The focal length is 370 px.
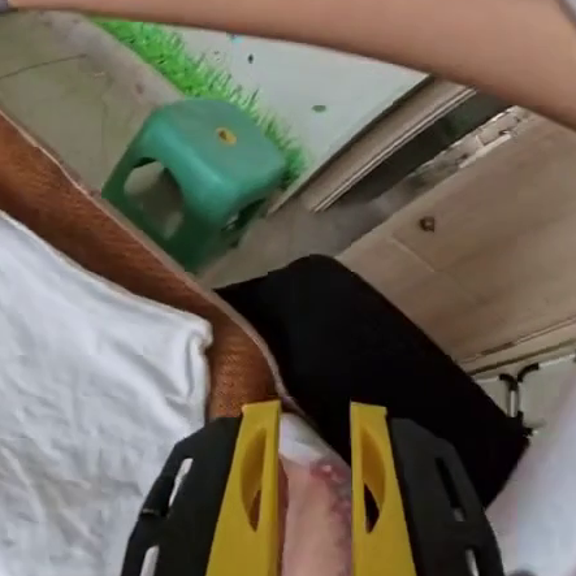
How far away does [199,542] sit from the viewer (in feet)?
0.21

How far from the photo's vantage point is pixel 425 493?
0.243 ft

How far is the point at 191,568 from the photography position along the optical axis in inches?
2.26

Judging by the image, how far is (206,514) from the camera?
0.07 metres

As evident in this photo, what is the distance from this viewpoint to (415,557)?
0.194ft
